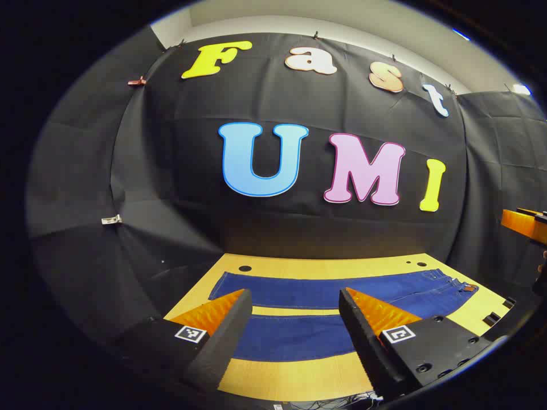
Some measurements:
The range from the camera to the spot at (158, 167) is 58.9 cm.
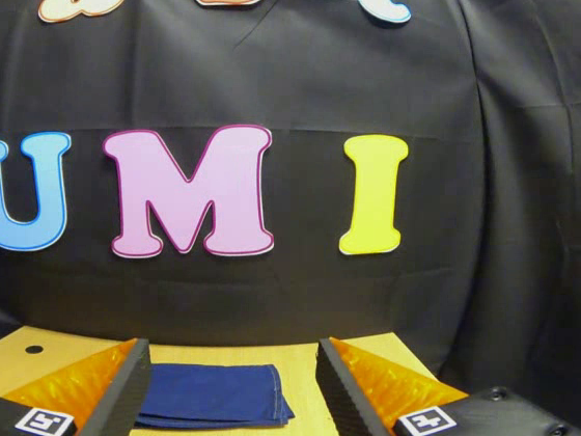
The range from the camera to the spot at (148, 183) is 64.5 cm.
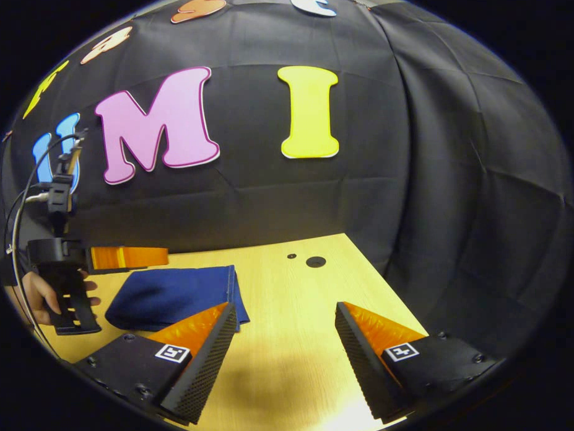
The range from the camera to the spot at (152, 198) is 45.8 cm.
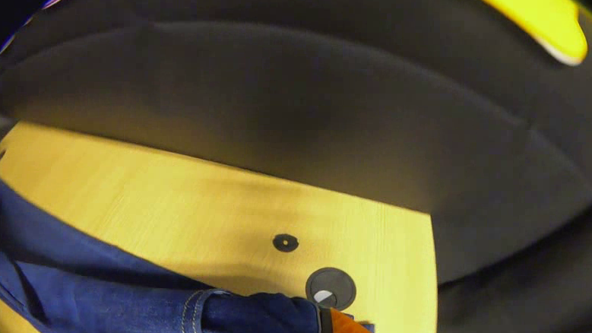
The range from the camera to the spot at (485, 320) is 31.9 cm.
